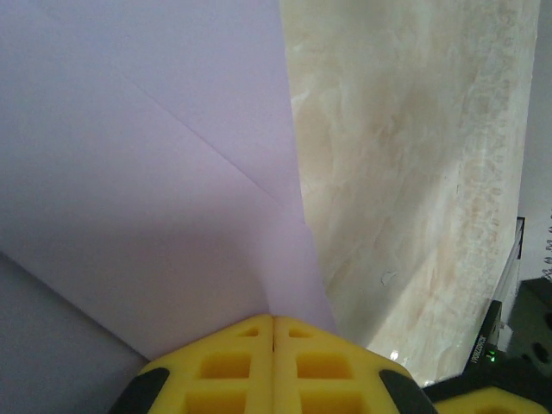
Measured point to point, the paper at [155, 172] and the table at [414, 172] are 14.0 cm apart.
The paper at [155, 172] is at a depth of 6.7 cm.
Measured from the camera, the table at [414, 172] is 17.0 cm away.
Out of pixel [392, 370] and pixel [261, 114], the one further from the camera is pixel [261, 114].
